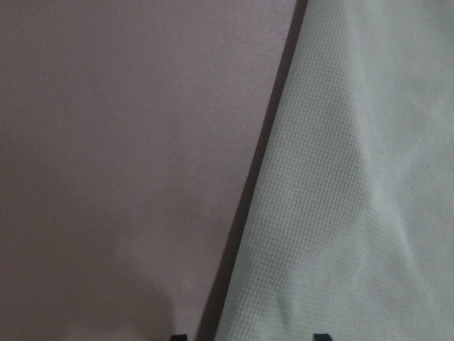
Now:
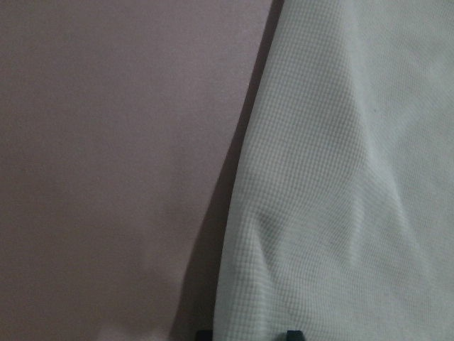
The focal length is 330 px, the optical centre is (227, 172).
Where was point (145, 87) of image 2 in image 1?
[167, 142]
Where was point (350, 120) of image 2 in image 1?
[356, 165]
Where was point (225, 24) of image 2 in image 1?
[239, 78]
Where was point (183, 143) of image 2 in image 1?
[201, 191]
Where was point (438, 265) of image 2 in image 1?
[442, 297]
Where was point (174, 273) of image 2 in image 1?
[193, 313]
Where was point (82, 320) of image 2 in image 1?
out of view
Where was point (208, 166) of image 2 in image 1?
[224, 212]
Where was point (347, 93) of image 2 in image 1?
[353, 139]
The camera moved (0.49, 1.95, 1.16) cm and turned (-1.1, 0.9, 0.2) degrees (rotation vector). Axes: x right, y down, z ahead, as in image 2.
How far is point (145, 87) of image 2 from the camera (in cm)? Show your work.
Same point in image 1: (167, 142)
Lens distortion: small
With the camera's turn undone = (167, 142) rotated by (1.1, -0.9, -0.2) degrees = (161, 136)
Disparity in y = 136 - 87 = 49 px
Pixels from centre = 136 - 172 = -36 px
Depth = (focal length * move down - pixels from centre * move ahead) / disparity = (330 * 1.95 - (-36) * 1.16) / 49 = (643.5 - (-41.76)) / 49 = 685.26 / 49 = 14.0 cm
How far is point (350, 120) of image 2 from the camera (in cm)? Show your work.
Same point in image 1: (356, 165)
Lens distortion: small
With the camera's turn undone = (356, 165) rotated by (1.1, -0.9, -0.2) degrees = (350, 158)
Disparity in y = 158 - 120 = 38 px
Pixels from centre = 158 - 172 = -14 px
Depth = (focal length * move down - pixels from centre * move ahead) / disparity = (330 * 1.95 - (-14) * 1.16) / 38 = (643.5 - (-16.24)) / 38 = 659.74 / 38 = 17.4 cm
